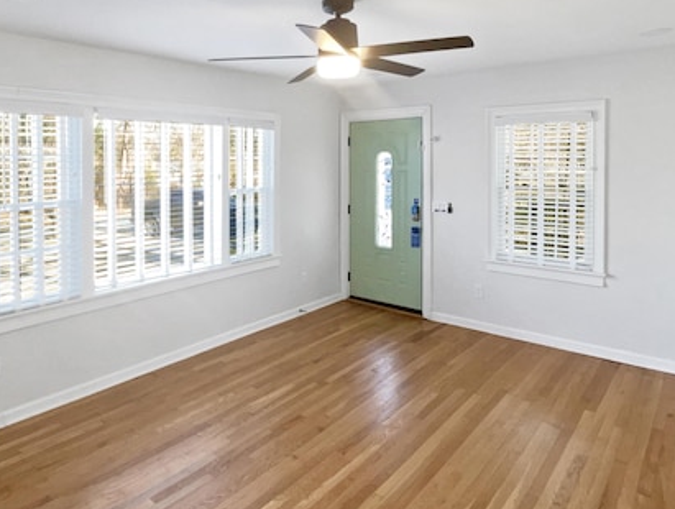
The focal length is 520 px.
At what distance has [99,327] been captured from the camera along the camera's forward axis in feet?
12.2

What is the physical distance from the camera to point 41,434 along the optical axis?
10.2 feet

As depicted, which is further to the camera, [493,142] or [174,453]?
[493,142]

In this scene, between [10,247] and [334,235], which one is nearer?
[10,247]

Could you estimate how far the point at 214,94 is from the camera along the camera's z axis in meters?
4.37

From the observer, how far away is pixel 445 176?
17.3 feet

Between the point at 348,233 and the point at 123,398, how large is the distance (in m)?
3.24

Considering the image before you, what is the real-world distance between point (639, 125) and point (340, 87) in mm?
2831

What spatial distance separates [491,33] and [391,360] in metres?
2.58

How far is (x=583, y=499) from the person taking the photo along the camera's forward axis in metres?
2.71

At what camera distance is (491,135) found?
4916mm

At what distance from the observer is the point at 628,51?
4174 mm

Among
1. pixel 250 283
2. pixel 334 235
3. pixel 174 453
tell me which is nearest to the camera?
pixel 174 453

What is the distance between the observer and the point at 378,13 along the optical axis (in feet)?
9.64

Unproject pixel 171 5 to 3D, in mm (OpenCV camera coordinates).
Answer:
(-883, -1320, 2647)

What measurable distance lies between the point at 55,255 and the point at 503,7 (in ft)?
10.4

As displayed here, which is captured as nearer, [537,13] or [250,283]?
[537,13]

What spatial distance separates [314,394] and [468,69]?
3.20 m

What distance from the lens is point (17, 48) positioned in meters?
3.06

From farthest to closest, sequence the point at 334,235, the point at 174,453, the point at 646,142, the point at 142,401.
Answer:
1. the point at 334,235
2. the point at 646,142
3. the point at 142,401
4. the point at 174,453

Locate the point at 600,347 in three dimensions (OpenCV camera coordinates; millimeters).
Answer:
(2173, 763, 4623)

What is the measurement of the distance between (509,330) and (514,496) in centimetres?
251

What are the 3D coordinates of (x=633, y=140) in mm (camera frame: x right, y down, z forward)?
(2286, -901, 4247)
